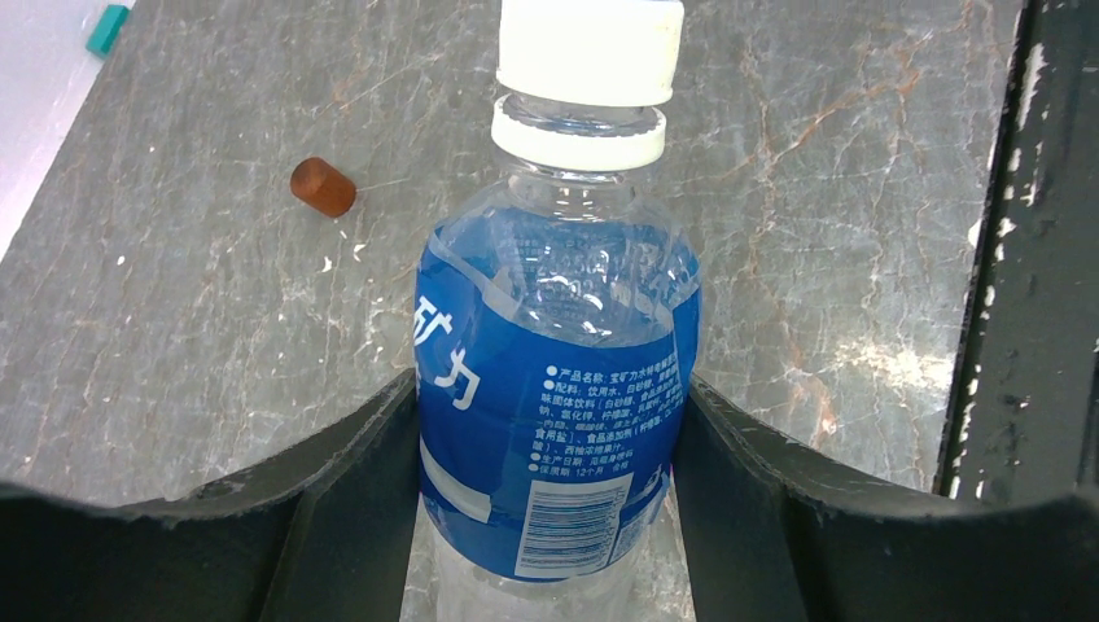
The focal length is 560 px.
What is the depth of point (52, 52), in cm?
50.9
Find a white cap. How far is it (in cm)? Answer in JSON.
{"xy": [589, 51], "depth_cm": 8.0}
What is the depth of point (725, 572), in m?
0.10
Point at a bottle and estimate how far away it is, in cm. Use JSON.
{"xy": [555, 333], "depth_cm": 9.5}
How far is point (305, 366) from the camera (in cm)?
34.7
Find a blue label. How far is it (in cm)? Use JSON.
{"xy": [551, 415], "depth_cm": 9.9}
